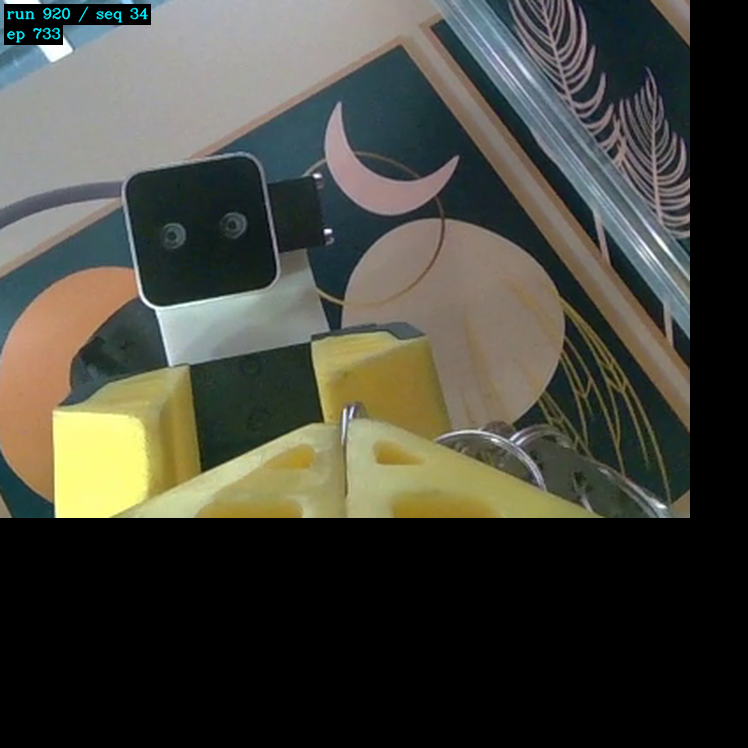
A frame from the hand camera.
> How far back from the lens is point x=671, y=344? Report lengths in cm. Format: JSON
{"answer_cm": 80.7}
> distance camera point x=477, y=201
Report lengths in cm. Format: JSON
{"answer_cm": 83.1}
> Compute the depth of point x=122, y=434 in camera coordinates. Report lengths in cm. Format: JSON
{"answer_cm": 12.4}
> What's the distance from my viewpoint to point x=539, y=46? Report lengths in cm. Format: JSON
{"answer_cm": 79.9}
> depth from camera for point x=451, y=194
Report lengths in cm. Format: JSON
{"answer_cm": 83.1}
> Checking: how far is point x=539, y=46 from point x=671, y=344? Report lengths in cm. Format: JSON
{"answer_cm": 37.4}
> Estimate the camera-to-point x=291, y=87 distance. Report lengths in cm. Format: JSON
{"answer_cm": 84.2}
